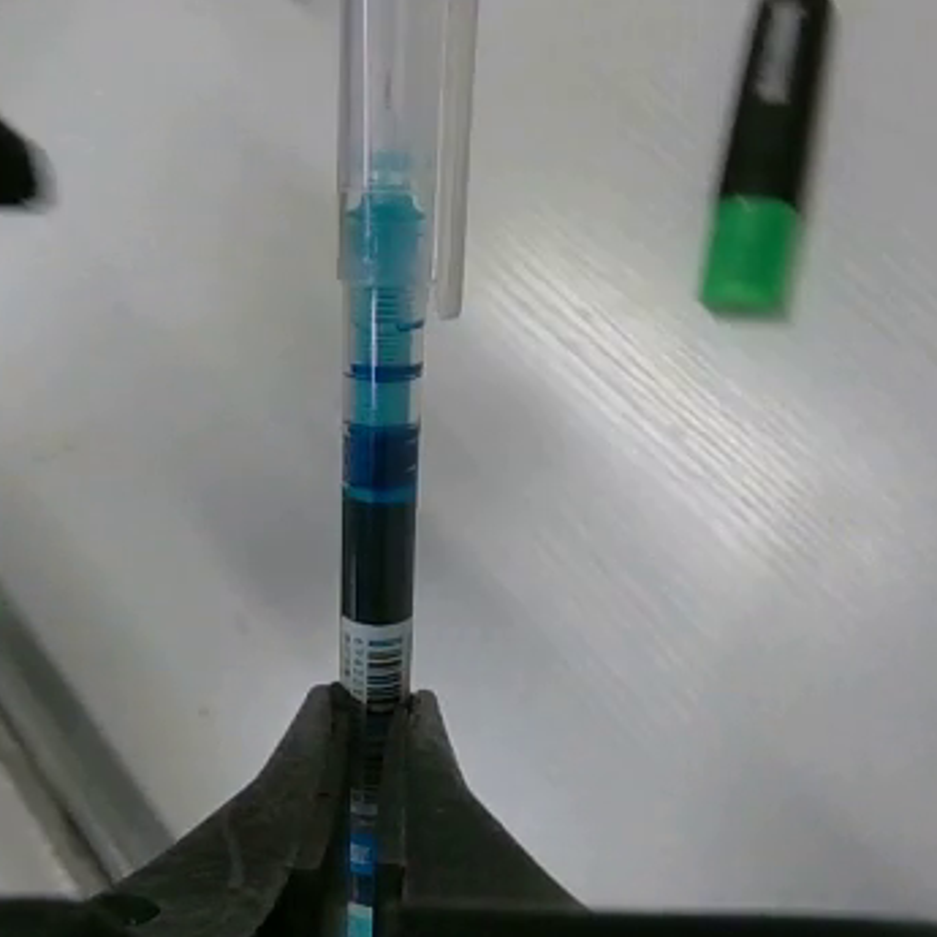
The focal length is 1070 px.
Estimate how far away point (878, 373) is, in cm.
33.3
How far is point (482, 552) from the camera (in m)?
0.39
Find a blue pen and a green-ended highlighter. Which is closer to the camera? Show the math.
Blue pen: at (408, 33), depth ≈ 10.7 cm
Green-ended highlighter: at (759, 218), depth ≈ 33.7 cm
Depths: 10.7 < 33.7
Answer: blue pen
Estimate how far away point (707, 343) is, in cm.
35.6
